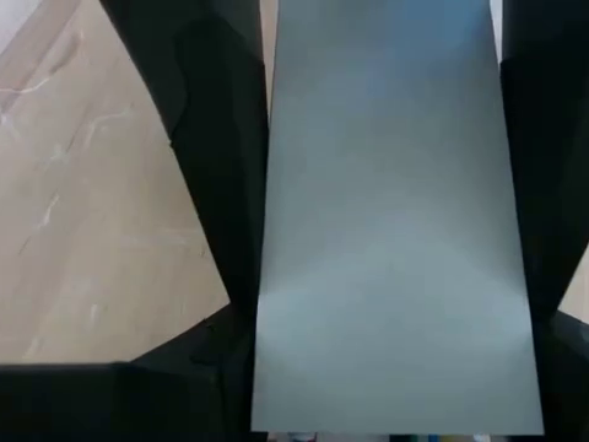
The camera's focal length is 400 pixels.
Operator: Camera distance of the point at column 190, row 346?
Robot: 6.6 centimeters
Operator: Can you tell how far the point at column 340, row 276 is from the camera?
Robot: 7.8 centimeters
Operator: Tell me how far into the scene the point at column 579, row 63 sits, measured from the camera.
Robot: 6.2 centimeters
